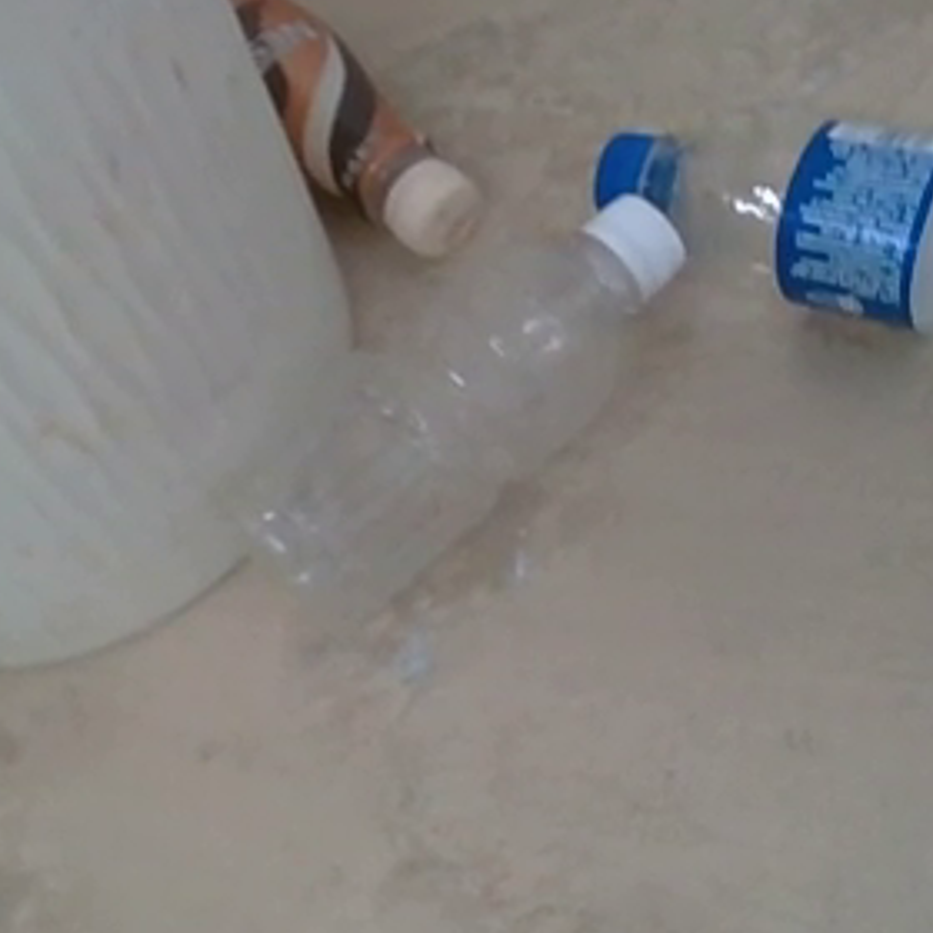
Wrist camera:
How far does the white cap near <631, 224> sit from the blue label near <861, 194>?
6.9 cm
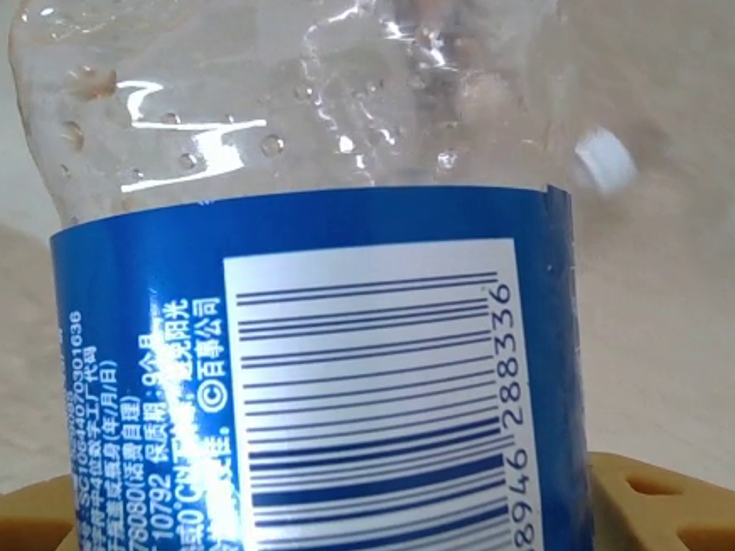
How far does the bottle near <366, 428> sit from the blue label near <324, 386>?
0.4 cm
